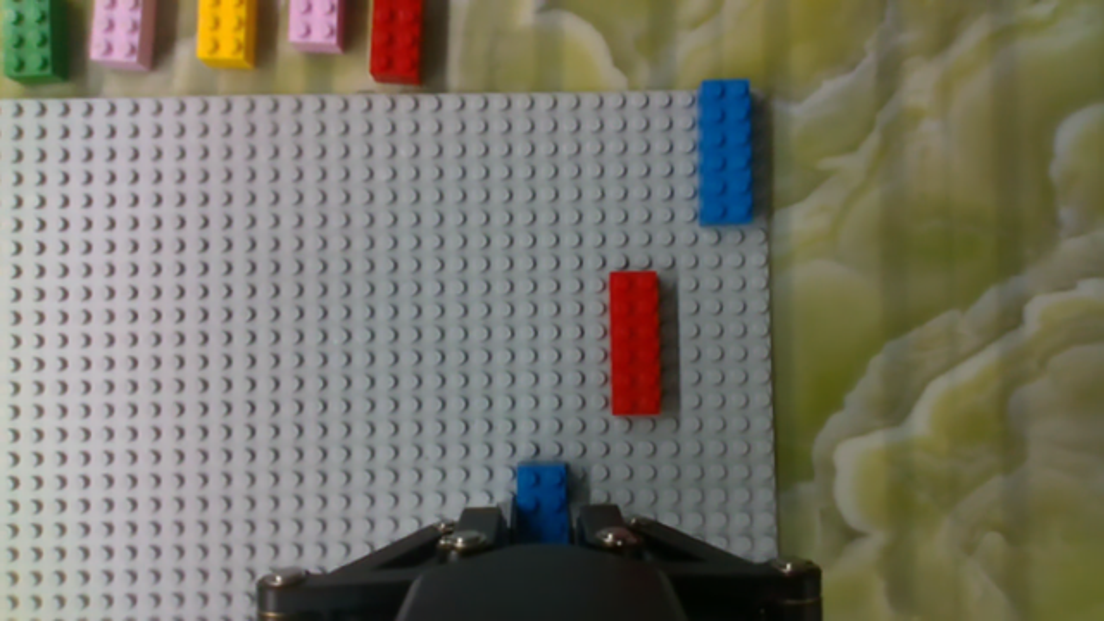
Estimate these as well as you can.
Could you tell me whether the small blue brick at (727, 94) would fit into a gap 3.3 centimeters wide? (Y/N)
Y
How much does the small red plastic Lego brick at (633, 285) measure along its longest side?
roughly 4.6 centimeters
Let me know the length of the small blue brick at (727, 94).
roughly 4.7 centimeters
Find the true width of the small red plastic Lego brick at (633, 285).
roughly 1.6 centimeters
